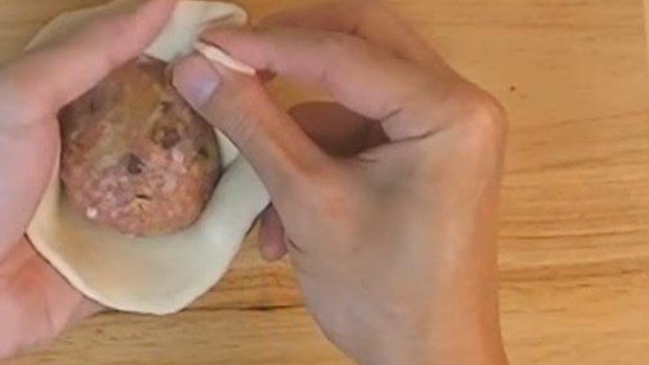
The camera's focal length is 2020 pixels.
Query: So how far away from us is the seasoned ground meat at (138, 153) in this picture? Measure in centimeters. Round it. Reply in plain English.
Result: The z-distance from the camera to the seasoned ground meat at (138, 153) is 72 centimeters.
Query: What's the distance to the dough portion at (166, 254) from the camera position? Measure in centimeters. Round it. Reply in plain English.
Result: The range from the camera to the dough portion at (166, 254) is 76 centimeters.
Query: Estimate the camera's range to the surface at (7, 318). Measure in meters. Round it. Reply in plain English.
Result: In camera coordinates, the surface at (7, 318) has a depth of 0.75 meters.
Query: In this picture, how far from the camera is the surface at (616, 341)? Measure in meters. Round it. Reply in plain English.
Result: In this image, the depth of the surface at (616, 341) is roughly 0.79 meters.
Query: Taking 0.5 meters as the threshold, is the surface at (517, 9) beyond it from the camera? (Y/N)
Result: Y
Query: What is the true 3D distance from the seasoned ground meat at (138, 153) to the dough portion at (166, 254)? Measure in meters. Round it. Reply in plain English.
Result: The estimated distance from the dough portion at (166, 254) to the seasoned ground meat at (138, 153) is 0.05 meters.
